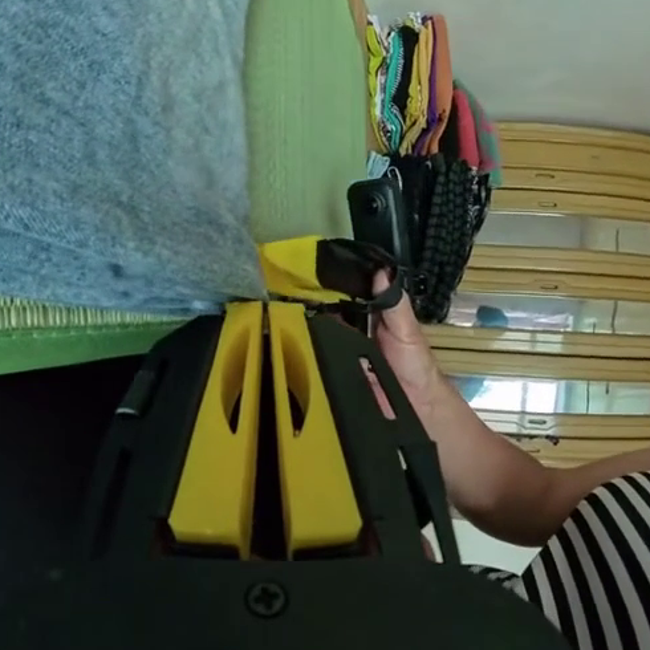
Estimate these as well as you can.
(1) Measure how far the spot at column 427, row 226 and the spot at column 585, row 240 are from each other. (in cm) Answer in JSON.
Solution: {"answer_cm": 123.5}
(2) From this vantage point, how far off is the spot at column 405, row 130 (cm)? Answer in JSON.
Solution: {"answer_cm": 99.5}
(3) Please tell me the depth of the spot at column 563, row 418 as seen from the camera. (in cm) Answer in JSON.
Solution: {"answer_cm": 159.1}
(4) For the spot at column 519, row 122 and the spot at column 491, row 43, which is farther from the camera? Answer in JSON.
Solution: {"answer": "spot at column 519, row 122"}
(5) Estimate depth: the spot at column 585, row 240. (in cm) Answer in JSON.
Solution: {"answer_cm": 155.3}
(6) Please tell me the depth of the spot at column 441, row 267 as seen from the camera. (in cm) Answer in JSON.
Solution: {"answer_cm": 87.1}
